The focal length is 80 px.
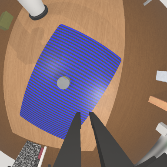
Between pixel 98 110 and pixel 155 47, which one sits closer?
pixel 98 110

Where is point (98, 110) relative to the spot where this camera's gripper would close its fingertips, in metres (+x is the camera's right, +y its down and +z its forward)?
(0.059, 0.059, 0.182)

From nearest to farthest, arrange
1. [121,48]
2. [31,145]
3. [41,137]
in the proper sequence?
[121,48], [41,137], [31,145]

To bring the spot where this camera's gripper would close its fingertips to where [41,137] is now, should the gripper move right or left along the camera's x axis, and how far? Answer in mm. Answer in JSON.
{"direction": "left", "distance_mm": 220}

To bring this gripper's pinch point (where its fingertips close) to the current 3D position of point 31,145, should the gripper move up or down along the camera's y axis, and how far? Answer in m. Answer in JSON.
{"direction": "down", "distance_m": 1.387}

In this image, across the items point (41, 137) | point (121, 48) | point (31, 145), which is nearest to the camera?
point (121, 48)

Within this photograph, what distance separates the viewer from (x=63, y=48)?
259 mm

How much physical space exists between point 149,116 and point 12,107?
248.5 centimetres

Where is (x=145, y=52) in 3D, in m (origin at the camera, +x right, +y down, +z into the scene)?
(1.240, -0.595, 1.147)

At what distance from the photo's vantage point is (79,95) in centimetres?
29.3

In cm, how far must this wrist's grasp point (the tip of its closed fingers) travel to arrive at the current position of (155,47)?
213.8

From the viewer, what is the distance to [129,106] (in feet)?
4.200

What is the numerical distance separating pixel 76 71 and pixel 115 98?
1134 mm

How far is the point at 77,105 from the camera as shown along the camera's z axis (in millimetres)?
299

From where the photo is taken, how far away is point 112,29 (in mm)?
264

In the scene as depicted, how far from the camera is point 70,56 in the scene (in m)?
0.266

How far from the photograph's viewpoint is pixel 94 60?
0.908 feet

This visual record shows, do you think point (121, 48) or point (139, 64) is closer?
point (121, 48)

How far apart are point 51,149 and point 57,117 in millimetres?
1858

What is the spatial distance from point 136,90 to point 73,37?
1.457m

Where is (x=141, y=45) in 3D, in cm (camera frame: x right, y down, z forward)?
(110.8, -70.6, 111.5)

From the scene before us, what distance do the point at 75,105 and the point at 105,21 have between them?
0.374m

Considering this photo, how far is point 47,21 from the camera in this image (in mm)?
231

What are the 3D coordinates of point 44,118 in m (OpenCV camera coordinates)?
(-0.169, 0.155, 0.296)

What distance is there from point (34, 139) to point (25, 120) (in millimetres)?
136

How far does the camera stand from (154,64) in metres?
1.209

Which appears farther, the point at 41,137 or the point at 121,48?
the point at 41,137
